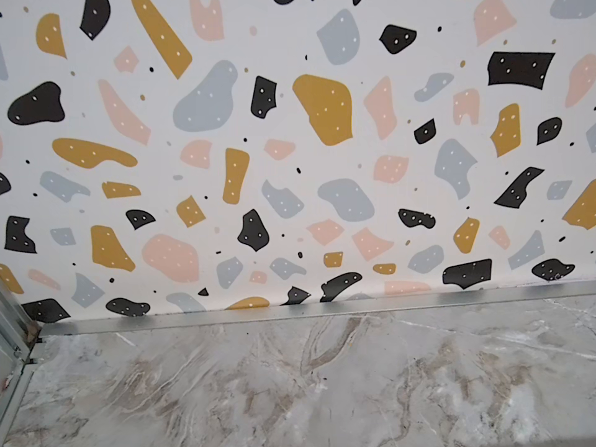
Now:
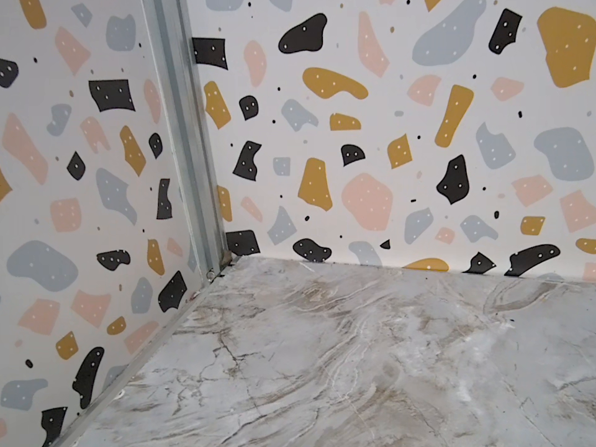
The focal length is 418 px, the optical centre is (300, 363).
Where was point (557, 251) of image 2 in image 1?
[359, 276]
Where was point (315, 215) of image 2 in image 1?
[120, 276]
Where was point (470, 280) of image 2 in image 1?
[287, 327]
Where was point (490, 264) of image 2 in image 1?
[306, 294]
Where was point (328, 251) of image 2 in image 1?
[146, 306]
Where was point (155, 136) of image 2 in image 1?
out of view
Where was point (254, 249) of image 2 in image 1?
[62, 315]
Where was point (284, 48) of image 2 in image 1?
[16, 120]
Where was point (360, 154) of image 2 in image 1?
[149, 218]
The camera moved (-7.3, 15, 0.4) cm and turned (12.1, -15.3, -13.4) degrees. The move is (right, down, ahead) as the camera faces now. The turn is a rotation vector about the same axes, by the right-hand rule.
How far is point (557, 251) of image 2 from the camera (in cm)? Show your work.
Match in image 1: (359, 276)
Lens distortion: small, but non-square pixels can throw off triangulation
Estimated depth ~ 44.5 cm
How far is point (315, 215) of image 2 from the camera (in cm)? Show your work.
Match in image 1: (120, 276)
Lens distortion: small, but non-square pixels can throw off triangulation
Estimated depth ~ 50.3 cm
